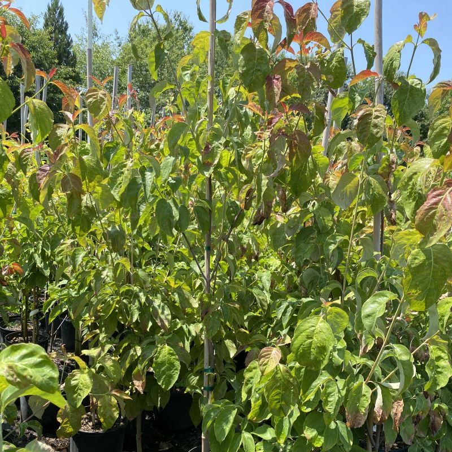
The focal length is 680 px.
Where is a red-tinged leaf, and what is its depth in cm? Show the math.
Location: (25, 64)
Endpoints: (18, 43), (30, 86)
Apparent size = sqrt((30 - 18)**2 + (86 - 43)**2) = 45 px
Real size ~ 8.9 cm
Depth = focal length * real size / apparent size = 680 * 8.9 / 45 = 134.5 cm
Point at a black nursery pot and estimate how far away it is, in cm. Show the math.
Location: (46, 414)
Endpoints: (42, 433), (60, 369)
Apparent size = sqrt((60 - 42)**2 + (433 - 369)**2) = 66 px
Real size ~ 21.6 cm
Depth = focal length * real size / apparent size = 680 * 21.6 / 66 = 222.5 cm
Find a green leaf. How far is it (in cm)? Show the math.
Location: (416, 184)
Endpoints: (406, 215), (426, 158)
Apparent size = sqrt((426 - 406)**2 + (215 - 158)**2) = 60 px
Real size ~ 11.1 cm
Depth = focal length * real size / apparent size = 680 * 11.1 / 60 = 125.8 cm
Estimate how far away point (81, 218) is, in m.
1.61
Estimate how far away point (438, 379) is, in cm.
140.7
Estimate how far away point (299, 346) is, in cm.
130.5
